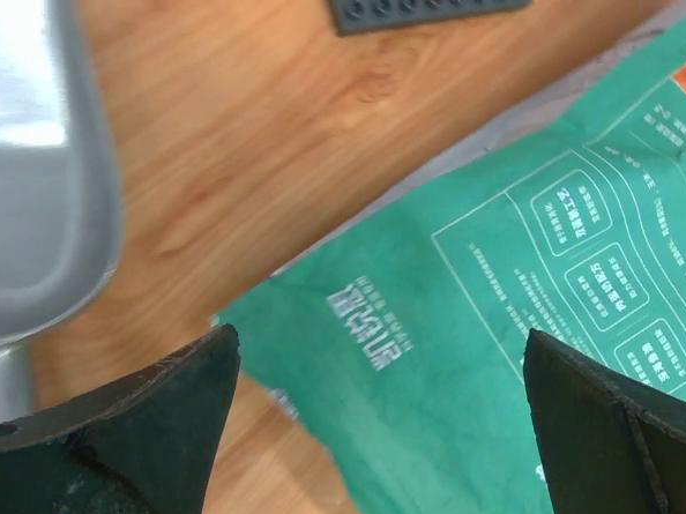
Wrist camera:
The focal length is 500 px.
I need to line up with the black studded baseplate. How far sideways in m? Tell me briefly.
Something like 0.013 meters to the left.
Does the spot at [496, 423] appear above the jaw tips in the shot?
No.
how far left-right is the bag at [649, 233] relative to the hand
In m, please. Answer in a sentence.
It comes to 0.111 meters to the right.
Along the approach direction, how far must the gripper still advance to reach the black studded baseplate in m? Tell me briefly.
0.176 meters forward.
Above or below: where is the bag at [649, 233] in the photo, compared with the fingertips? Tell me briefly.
In the photo, the bag at [649, 233] is above the fingertips.
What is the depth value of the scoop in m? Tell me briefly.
0.183 meters or so.
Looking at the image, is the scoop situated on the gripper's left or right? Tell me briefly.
Left!
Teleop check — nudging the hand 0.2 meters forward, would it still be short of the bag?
No.
